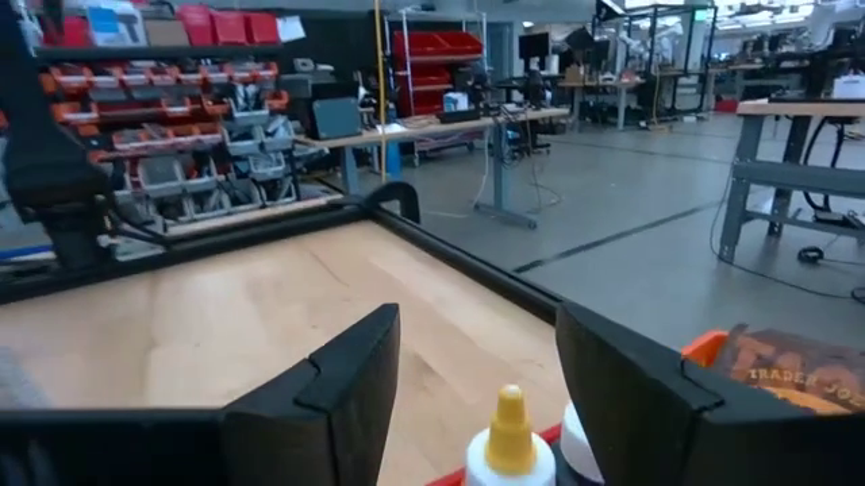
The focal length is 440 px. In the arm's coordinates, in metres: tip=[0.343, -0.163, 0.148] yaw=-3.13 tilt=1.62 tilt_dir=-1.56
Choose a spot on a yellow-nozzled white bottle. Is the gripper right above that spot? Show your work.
Yellow-nozzled white bottle: pixel (510, 446)
Spot straight below the gripper: (483, 469)
Offset right in the image ~ 0.008 m
Offset up in the image ~ 0.001 m
Image right, in the arm's axes = (cos(yaw), sin(yaw)) = (cos(-3.13), sin(-3.13)) = (-1.000, -0.012)
Image up, in the arm's axes = (-sin(yaw), cos(yaw)) = (0.012, -1.000)
Move = offset right * image right + offset up * image up = 0.008 * (-1.000, -0.012) + 0.001 * (0.012, -1.000) = (-0.008, -0.001) m
Goal = tip + move = (0.343, -0.163) + (-0.008, -0.001) = (0.335, -0.164) m
Distance to move = sqrt((-0.008)**2 + (-0.001)**2) = 0.008 m
Lined up (within 0.02 m)? 0.008 < 0.02, so yes
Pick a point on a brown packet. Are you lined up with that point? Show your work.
Brown packet: pixel (798, 365)
Spot straight below the gripper: (483, 469)
Offset right in the image ~ 0.166 m
Offset up in the image ~ 0.091 m
Image right, in the arm's axes = (cos(yaw), sin(yaw)) = (cos(-3.13), sin(-3.13)) = (-1.000, -0.012)
Image up, in the arm's axes = (-sin(yaw), cos(yaw)) = (0.012, -1.000)
Move = offset right * image right + offset up * image up = 0.166 * (-1.000, -0.012) + 0.091 * (0.012, -1.000) = (-0.165, -0.093) m
Goal = tip + move = (0.343, -0.163) + (-0.165, -0.093) = (0.178, -0.256) m
Distance to move = sqrt((-0.165)**2 + (-0.093)**2) = 0.189 m
Lined up (within 0.02 m)? 0.189 >= 0.02, so no
